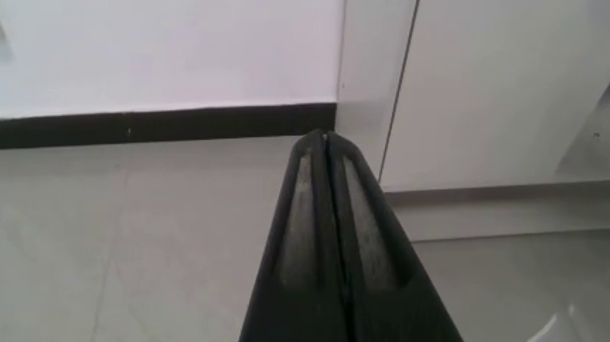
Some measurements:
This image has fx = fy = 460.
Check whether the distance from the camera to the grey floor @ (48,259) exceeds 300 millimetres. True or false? True
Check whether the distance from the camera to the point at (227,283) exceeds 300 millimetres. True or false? True
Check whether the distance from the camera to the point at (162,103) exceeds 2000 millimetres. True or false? False
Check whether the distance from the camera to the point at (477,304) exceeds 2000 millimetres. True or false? False
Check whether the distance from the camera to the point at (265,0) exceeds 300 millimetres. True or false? True
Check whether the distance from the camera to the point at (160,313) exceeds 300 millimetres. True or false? True
